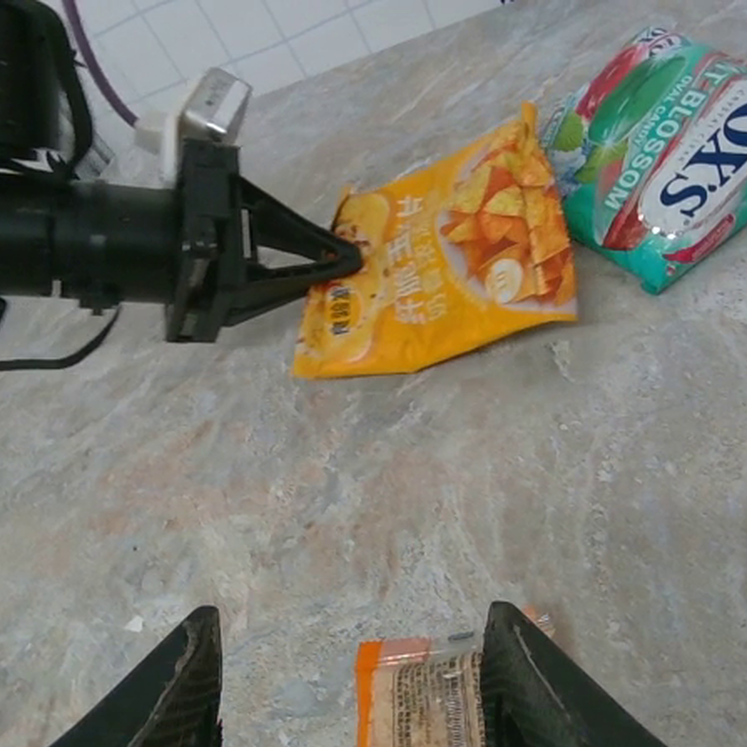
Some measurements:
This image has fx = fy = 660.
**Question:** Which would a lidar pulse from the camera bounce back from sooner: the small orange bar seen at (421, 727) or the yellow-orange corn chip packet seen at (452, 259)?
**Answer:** The small orange bar.

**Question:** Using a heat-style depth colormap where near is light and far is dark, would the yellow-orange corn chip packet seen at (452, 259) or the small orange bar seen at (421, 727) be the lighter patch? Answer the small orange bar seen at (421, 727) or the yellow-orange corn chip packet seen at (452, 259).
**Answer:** The small orange bar.

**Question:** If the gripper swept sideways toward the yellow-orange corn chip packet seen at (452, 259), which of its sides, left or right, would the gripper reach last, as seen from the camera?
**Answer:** Right.

